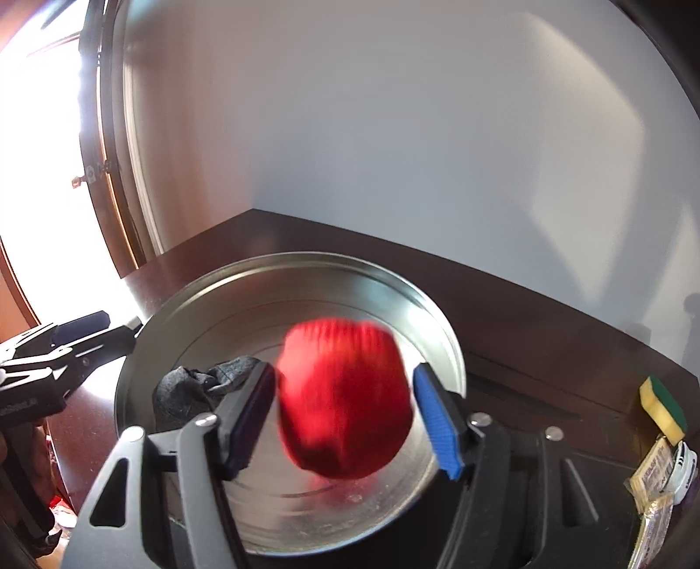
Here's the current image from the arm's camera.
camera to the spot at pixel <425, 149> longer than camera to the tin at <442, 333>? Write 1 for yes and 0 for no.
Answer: 1
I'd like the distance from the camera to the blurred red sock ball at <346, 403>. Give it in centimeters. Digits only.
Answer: 8.8
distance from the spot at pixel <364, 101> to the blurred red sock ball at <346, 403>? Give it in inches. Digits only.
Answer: 16.8
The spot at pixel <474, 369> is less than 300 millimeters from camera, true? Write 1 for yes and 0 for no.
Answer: 1
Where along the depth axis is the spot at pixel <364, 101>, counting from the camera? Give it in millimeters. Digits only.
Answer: 335
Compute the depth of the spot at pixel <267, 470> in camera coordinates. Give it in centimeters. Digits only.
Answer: 16.5
